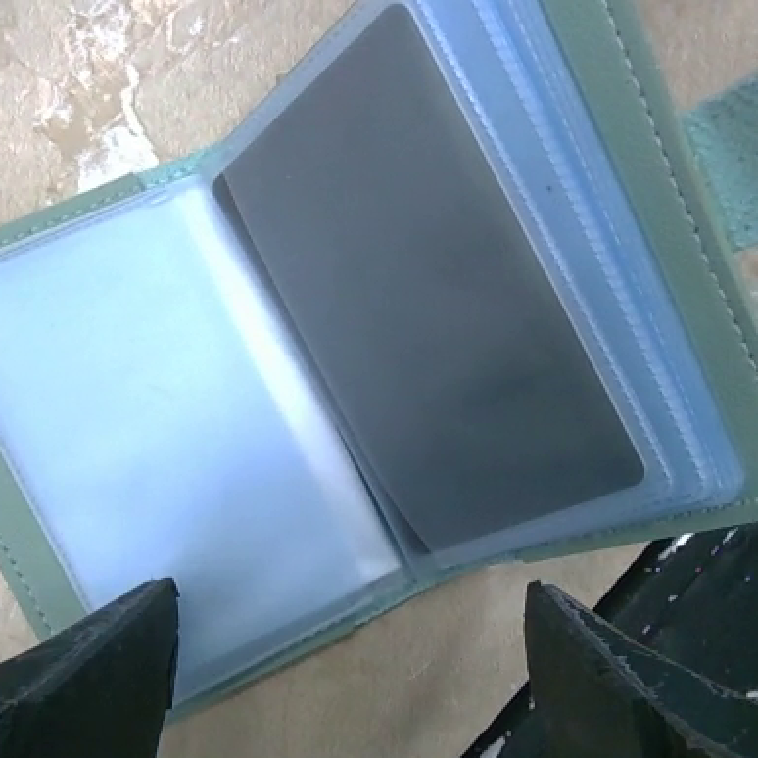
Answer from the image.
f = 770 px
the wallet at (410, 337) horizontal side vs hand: right
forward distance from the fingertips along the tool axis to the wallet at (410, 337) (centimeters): 2.9
